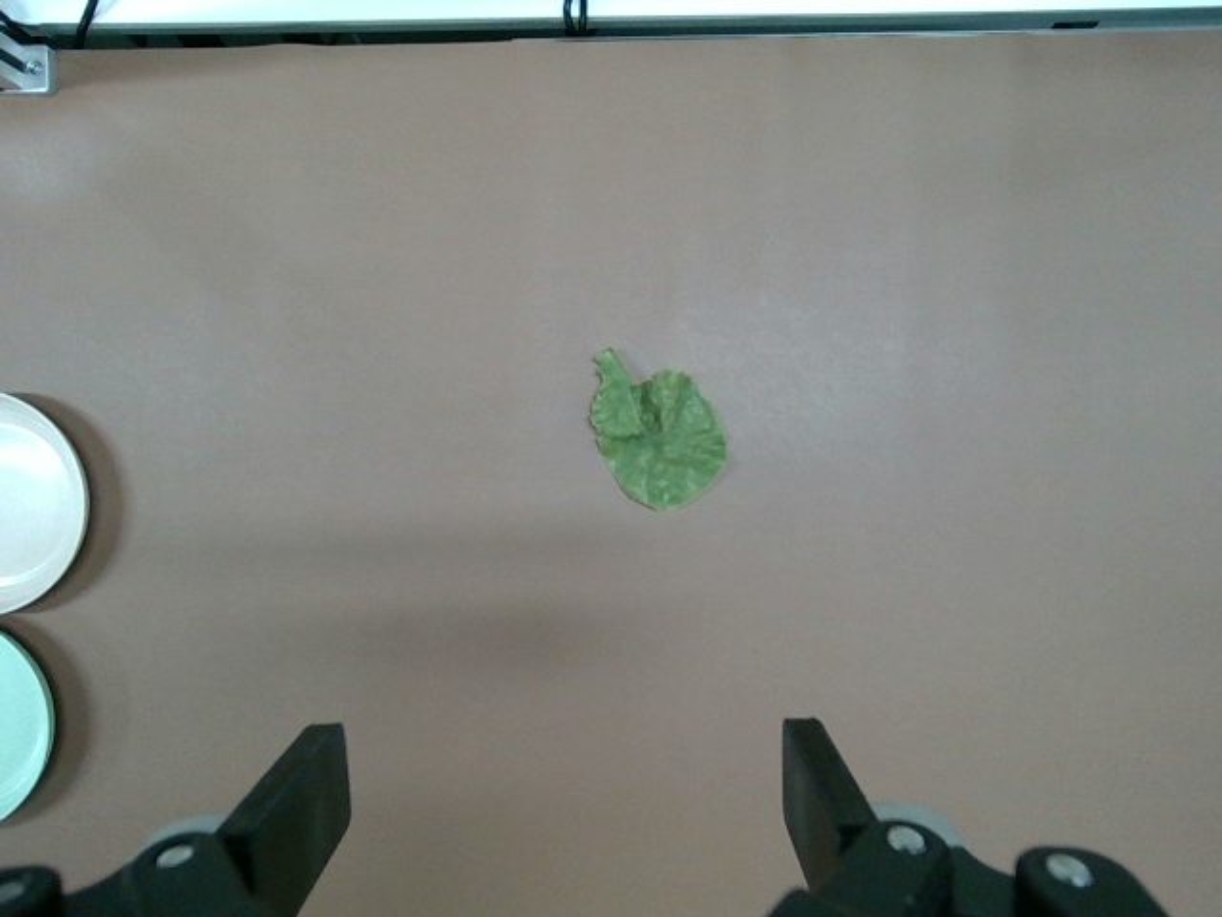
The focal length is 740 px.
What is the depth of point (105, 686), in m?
0.654
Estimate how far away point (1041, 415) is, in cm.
61.8
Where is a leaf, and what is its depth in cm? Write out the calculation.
Pixel: (659, 430)
Edge pixels: (610, 351), (696, 498)
Size in pixels = sqrt((696 - 610)^2 + (498 - 351)^2) = 170 px
Actual size ≈ 14.4 cm
Distance from the camera = focal length * actual size / size in pixels = 740 * 14.4 / 170 = 62.7 cm
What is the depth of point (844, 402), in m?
0.625
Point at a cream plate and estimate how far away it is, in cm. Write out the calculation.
Pixel: (44, 495)
Edge pixels: (43, 417), (43, 593)
Size in pixels = 593 - 417 = 176 px
Actual size ≈ 15.4 cm
Distance from the camera = focal length * actual size / size in pixels = 740 * 15.4 / 176 = 64.8 cm
